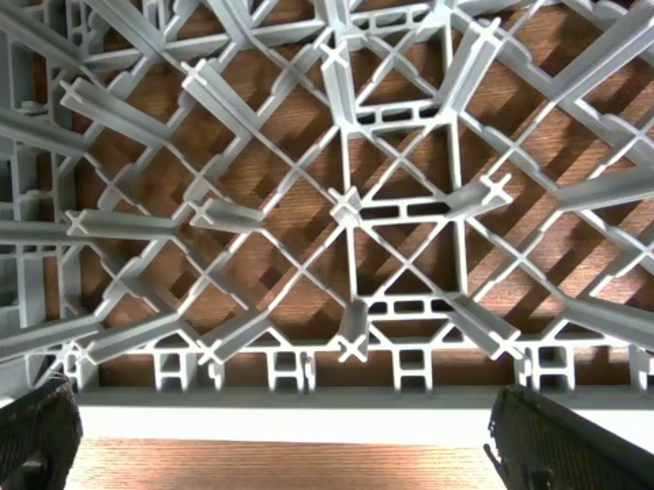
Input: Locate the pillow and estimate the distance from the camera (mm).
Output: I don't see a pillow.
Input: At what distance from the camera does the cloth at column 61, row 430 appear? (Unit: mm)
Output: I can't see the cloth here.
Input: Give the depth of the brown wooden table at column 304, row 462 relative to the camera. (Unit: mm)
Output: 257 millimetres
